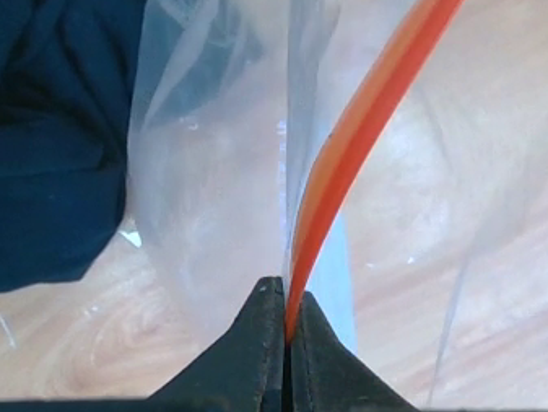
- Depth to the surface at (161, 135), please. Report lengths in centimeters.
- about 34.8 cm
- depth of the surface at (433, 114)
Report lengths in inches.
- about 14.6 in
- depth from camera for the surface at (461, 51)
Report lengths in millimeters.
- about 367 mm
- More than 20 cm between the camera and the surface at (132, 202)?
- yep
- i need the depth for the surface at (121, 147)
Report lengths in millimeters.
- about 336 mm
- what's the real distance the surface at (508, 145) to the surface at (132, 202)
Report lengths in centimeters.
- about 22.3 cm
